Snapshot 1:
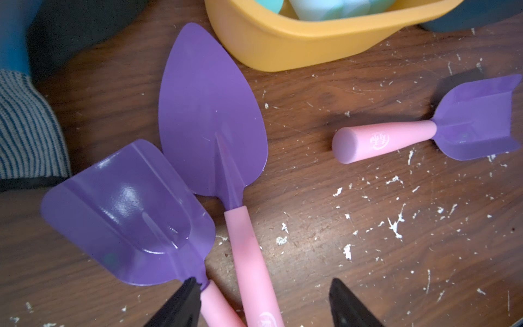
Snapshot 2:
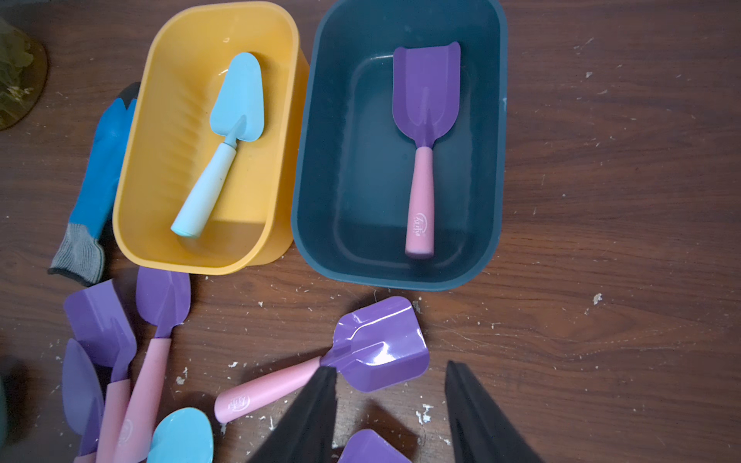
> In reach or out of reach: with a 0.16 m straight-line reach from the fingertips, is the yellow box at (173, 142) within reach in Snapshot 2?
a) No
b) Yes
a)
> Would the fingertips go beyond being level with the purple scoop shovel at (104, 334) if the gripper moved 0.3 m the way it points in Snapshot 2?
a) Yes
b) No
a)
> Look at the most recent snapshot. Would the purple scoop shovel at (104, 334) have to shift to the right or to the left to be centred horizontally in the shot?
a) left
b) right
b)
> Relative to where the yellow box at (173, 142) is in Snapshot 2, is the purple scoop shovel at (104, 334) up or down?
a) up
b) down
b)
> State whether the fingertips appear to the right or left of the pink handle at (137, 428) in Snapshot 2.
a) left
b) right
b)
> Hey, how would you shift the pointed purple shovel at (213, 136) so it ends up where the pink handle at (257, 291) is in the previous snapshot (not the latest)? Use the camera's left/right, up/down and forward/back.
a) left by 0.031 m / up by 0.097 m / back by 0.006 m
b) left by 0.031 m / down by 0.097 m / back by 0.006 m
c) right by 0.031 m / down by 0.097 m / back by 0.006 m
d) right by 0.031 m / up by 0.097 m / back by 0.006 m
c)
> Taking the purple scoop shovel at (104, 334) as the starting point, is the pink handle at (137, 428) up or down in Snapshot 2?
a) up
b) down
b)
